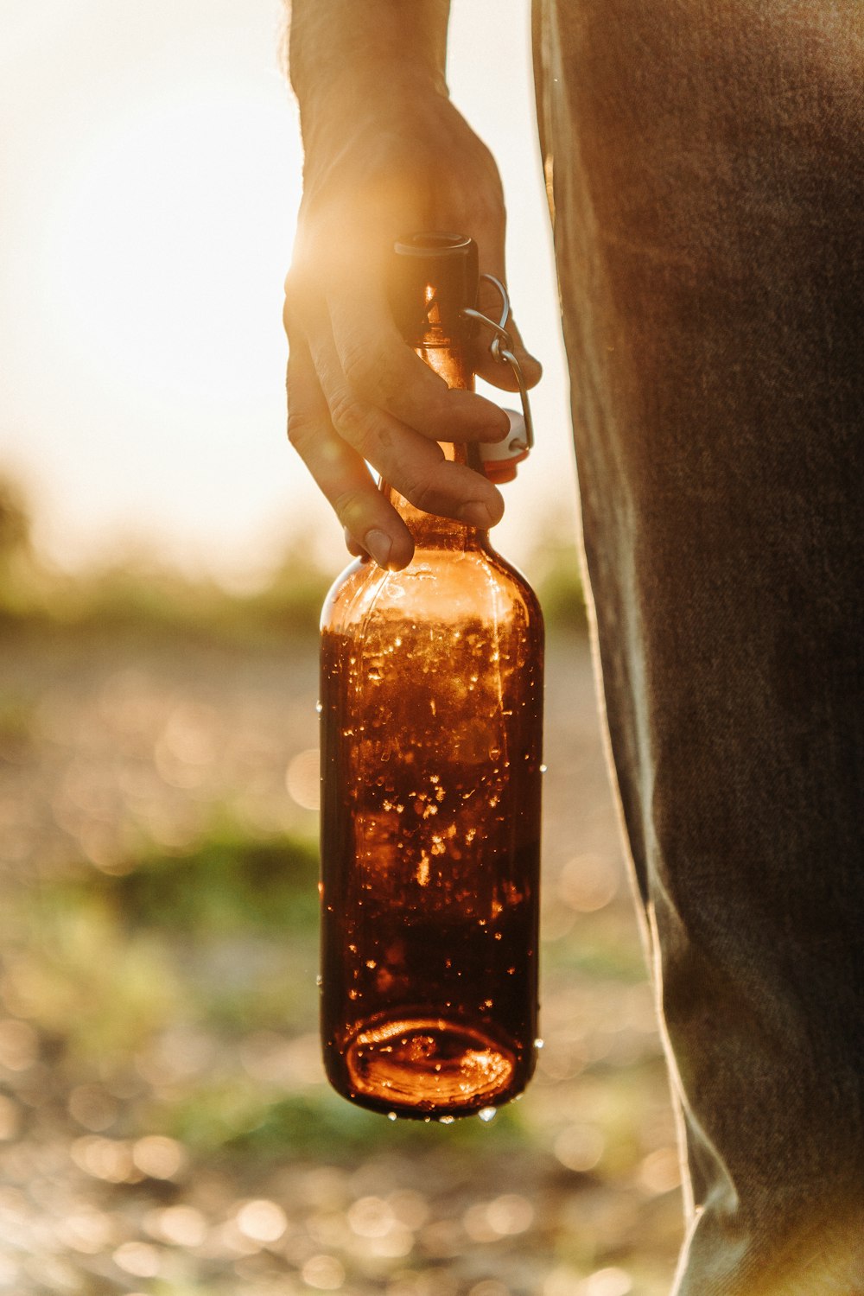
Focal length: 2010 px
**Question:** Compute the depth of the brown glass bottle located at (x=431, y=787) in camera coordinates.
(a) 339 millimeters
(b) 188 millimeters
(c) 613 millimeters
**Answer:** c

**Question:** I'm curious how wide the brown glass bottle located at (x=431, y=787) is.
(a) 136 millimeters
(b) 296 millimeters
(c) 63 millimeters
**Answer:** c

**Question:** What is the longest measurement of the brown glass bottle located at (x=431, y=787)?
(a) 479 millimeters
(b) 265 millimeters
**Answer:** b

